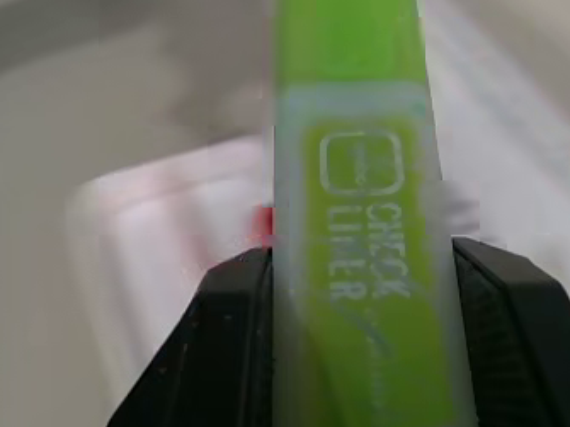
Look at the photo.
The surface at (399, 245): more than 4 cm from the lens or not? Yes.
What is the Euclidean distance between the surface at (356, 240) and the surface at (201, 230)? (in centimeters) 18.6 cm.
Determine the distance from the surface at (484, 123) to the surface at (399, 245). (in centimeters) 23.6 cm.
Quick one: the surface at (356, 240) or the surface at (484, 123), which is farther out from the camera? The surface at (484, 123).
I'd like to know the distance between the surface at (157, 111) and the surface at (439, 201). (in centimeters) 24.2 cm.
